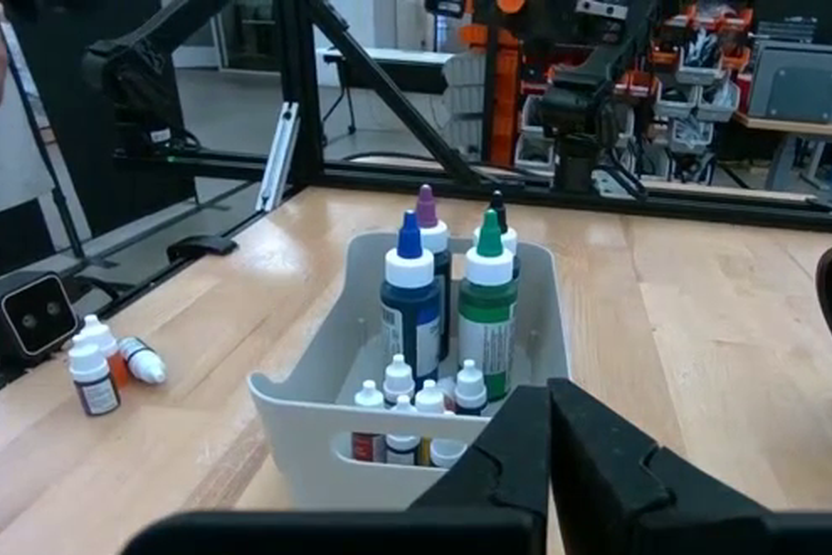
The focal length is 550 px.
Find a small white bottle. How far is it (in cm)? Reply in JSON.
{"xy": [89, 369], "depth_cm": 30.6}
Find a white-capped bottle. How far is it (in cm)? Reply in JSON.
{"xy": [368, 443], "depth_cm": 23.3}
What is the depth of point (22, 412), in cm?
31.6
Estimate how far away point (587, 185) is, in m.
0.707
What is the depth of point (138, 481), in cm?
27.7
